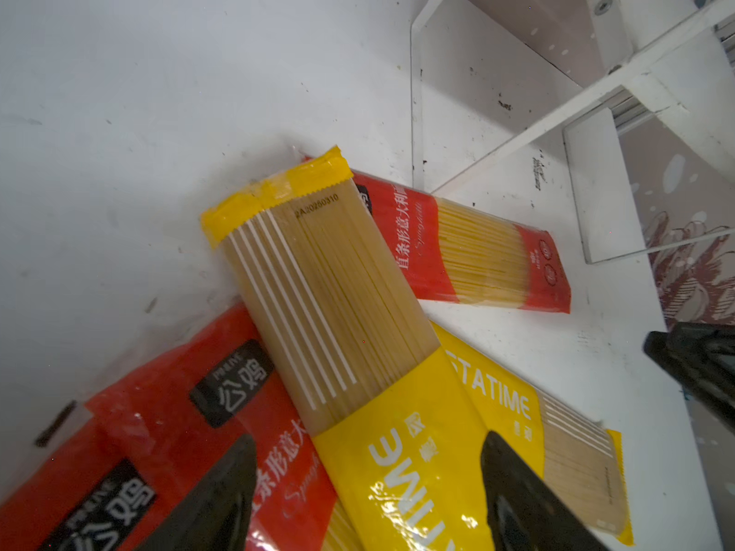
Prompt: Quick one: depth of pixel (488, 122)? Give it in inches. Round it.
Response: 15 inches.

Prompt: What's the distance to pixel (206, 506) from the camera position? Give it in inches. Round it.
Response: Approximately 3 inches.

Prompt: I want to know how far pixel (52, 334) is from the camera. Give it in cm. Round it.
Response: Close to 14 centimeters.

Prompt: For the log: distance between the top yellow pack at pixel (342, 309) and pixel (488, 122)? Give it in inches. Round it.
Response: About 13 inches, straight-line.

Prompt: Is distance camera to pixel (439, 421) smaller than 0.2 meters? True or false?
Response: true

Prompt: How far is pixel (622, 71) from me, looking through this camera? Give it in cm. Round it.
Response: Maybe 15 centimeters.

